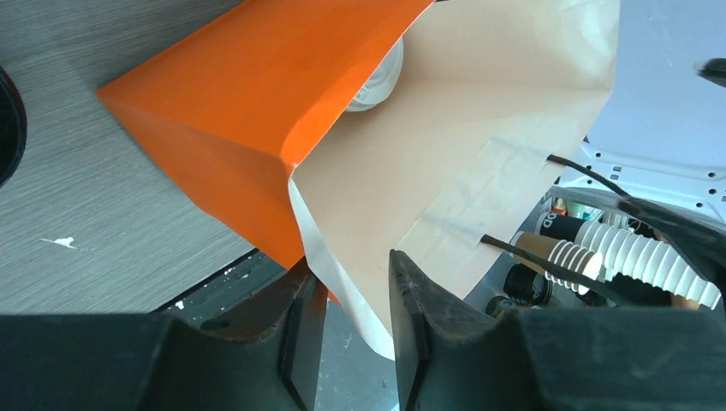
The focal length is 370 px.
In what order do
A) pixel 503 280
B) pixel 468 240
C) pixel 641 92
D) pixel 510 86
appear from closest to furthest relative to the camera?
pixel 468 240, pixel 510 86, pixel 641 92, pixel 503 280

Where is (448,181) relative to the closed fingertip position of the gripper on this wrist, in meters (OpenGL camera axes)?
(0.060, 0.036, -0.099)

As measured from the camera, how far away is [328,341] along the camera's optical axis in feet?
1.72

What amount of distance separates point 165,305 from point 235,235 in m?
0.10

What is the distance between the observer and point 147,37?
28.6cm

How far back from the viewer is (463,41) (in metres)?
0.29

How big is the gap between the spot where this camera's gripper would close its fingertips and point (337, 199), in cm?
12.0

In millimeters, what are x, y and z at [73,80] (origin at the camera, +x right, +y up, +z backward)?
(-211, 93, -266)

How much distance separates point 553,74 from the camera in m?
0.27

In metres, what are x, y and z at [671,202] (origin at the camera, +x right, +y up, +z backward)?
(0.538, 0.010, -0.637)

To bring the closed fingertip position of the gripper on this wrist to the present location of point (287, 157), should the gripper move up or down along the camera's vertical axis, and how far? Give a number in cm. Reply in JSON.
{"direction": "up", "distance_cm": 3.2}

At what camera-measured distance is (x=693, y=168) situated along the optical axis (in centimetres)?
65.1

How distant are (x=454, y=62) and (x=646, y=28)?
52.7cm

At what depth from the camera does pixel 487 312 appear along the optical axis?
2.738 ft

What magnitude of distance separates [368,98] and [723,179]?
67.8 cm

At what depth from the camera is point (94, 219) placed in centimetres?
30.1

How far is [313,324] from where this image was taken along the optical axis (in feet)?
0.33

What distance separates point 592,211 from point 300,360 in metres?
0.93

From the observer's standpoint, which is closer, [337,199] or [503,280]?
[337,199]

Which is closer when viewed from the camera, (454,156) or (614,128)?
(454,156)

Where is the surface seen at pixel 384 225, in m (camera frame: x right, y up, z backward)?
(0.014, -0.011, -0.235)

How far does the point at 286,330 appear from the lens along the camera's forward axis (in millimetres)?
69

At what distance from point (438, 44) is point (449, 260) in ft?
0.62

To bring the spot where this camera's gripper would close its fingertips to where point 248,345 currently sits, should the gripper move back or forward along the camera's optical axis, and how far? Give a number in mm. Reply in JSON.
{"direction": "back", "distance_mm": 105}

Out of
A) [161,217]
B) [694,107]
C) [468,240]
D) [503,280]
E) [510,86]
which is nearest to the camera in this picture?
[468,240]

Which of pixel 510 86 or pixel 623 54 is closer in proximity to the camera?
pixel 510 86
